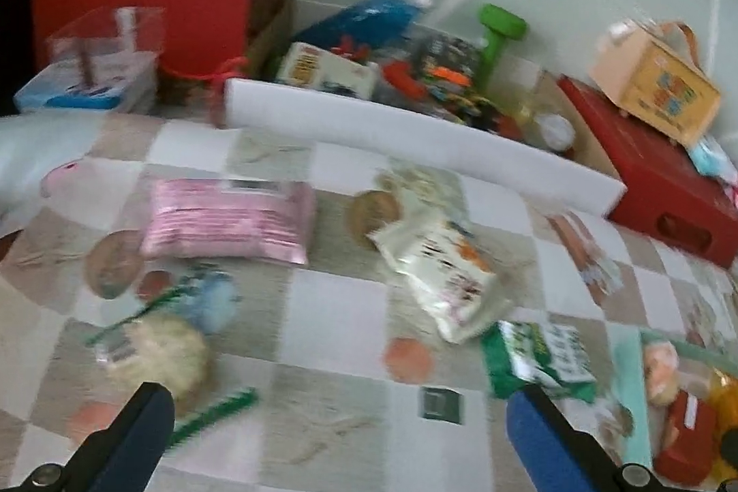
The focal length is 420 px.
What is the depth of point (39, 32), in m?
0.375
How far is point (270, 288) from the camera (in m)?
0.247
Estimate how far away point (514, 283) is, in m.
0.287
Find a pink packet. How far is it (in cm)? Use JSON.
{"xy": [197, 219], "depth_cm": 22.6}
